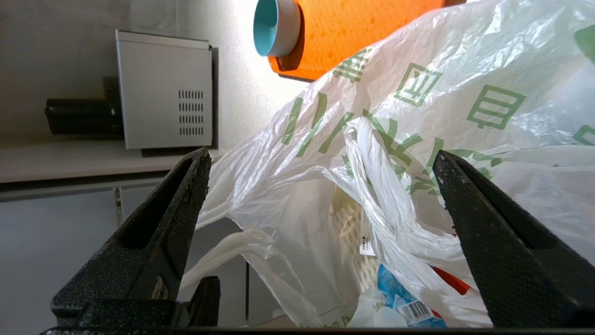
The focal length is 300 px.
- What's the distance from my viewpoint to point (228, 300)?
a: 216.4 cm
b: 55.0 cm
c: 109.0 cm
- c
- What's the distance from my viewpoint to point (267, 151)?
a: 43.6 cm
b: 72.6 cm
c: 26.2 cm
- c
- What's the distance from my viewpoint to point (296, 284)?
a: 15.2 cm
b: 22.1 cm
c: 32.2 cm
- c
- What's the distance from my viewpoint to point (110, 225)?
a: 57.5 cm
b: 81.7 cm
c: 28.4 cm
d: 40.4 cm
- b
